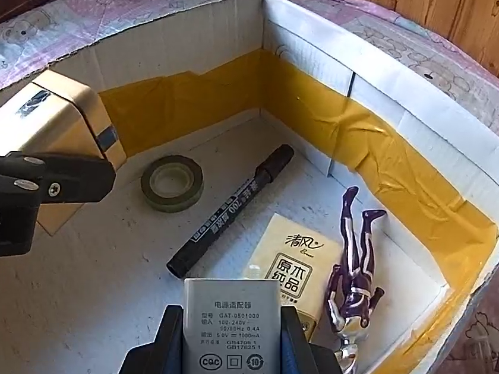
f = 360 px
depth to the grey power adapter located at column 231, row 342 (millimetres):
105
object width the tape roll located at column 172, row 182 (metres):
0.050
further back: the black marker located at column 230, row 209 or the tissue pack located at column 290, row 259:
black marker
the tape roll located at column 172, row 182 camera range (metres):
0.289
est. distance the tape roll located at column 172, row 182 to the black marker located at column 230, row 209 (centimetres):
5.6
